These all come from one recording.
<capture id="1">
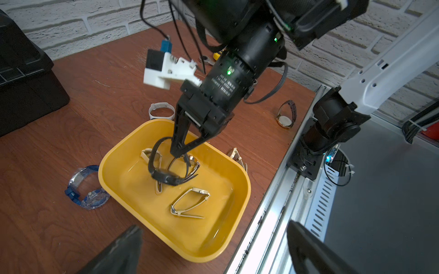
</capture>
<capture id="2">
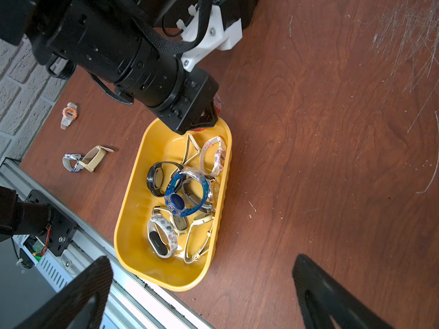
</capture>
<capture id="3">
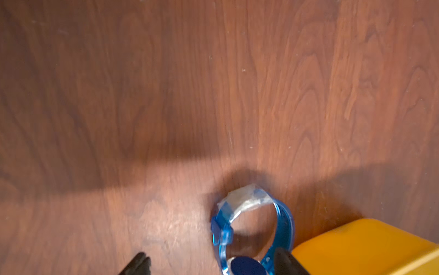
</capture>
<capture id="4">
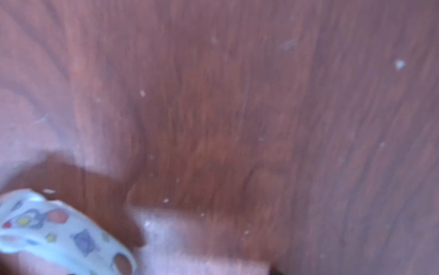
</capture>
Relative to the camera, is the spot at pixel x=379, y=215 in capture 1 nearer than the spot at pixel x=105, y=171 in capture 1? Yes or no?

no

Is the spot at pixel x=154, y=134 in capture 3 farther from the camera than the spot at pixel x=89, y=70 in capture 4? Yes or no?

yes

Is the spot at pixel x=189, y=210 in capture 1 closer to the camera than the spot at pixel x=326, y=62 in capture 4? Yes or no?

no

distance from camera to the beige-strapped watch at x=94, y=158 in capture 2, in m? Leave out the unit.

0.392

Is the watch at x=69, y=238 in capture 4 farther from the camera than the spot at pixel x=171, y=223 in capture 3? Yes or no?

no

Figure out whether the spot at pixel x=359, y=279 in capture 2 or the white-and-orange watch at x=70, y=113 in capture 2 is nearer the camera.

spot at pixel x=359, y=279 in capture 2

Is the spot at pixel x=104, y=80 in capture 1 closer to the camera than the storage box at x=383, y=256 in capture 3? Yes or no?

no

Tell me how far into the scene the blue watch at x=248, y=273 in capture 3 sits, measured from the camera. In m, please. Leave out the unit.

0.141

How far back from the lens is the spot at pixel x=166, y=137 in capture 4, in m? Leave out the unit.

0.079

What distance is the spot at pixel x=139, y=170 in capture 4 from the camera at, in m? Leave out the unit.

0.081

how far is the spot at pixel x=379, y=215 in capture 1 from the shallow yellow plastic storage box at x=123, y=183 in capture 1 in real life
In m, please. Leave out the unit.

0.544

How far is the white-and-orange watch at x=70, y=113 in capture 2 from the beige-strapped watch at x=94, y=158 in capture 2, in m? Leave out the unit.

0.188

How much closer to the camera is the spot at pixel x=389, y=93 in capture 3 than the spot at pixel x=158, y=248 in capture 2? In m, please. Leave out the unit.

0.110

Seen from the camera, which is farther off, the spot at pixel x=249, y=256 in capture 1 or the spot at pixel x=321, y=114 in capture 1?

spot at pixel x=321, y=114 in capture 1

